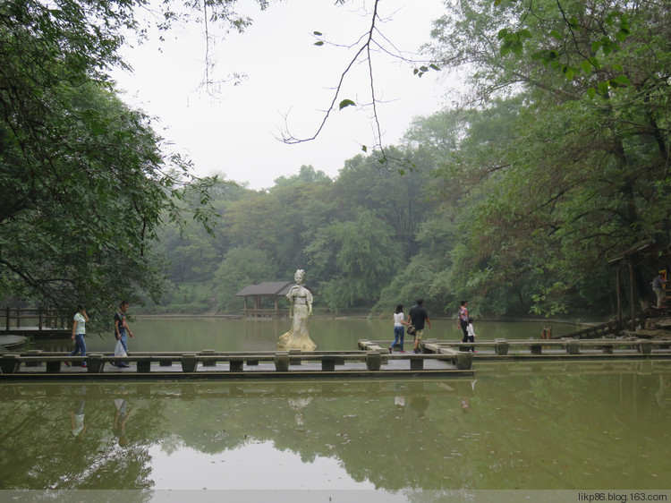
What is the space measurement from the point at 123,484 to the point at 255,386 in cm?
537

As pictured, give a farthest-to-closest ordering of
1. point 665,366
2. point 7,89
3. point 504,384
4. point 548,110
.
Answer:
point 548,110
point 665,366
point 504,384
point 7,89

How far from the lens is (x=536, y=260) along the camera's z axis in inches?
920

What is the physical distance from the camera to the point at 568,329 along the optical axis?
26453 mm

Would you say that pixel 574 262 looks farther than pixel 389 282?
No

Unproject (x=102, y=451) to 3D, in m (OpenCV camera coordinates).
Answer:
(-2.63, 2.26, 6.15)

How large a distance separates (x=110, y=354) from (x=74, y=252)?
437 cm

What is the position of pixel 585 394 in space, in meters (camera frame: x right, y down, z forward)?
(4.25, 2.42, 9.23)

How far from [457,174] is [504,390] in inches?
523

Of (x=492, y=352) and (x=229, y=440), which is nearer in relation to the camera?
(x=229, y=440)

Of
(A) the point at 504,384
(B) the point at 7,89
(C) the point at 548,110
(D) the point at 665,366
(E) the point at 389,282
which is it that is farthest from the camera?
(E) the point at 389,282

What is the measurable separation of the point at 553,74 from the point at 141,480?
59.1 feet

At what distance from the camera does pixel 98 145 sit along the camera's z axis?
588 centimetres

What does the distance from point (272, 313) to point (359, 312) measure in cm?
776

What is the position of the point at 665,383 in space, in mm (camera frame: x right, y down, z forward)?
(6181, 2474, 10195)

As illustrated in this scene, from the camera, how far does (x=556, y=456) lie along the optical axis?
577 centimetres

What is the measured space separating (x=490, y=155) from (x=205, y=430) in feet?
58.5

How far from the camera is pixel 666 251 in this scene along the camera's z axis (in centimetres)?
1541

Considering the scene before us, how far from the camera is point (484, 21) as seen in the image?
2572 cm

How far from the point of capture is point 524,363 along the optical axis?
13.1 m

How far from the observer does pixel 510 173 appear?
696 inches

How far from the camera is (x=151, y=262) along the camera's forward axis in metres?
22.1
